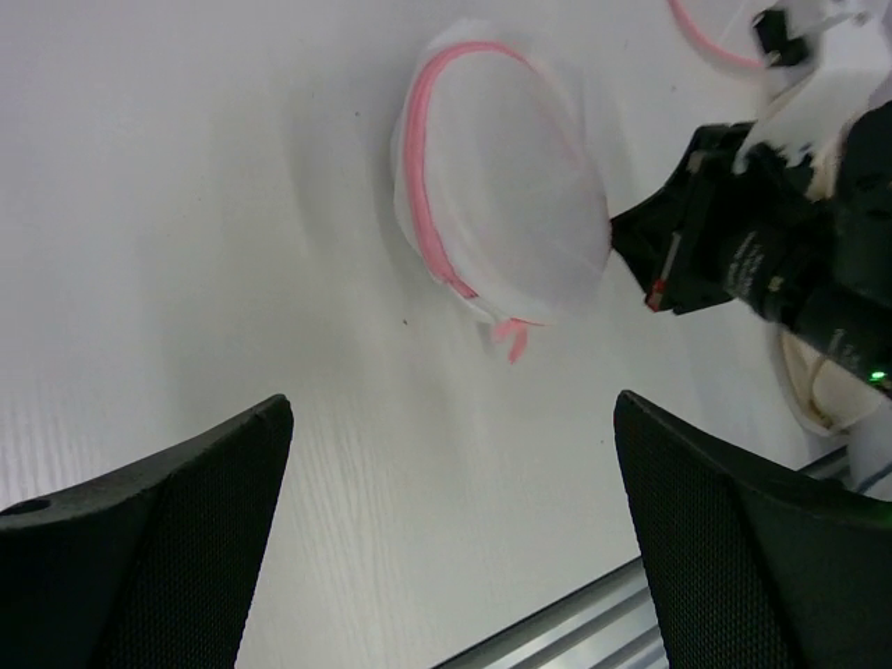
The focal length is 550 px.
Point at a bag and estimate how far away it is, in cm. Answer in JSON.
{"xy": [499, 201], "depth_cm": 28.0}
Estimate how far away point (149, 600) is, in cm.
8.0
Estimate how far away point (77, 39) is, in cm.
27.3
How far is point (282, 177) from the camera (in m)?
0.32
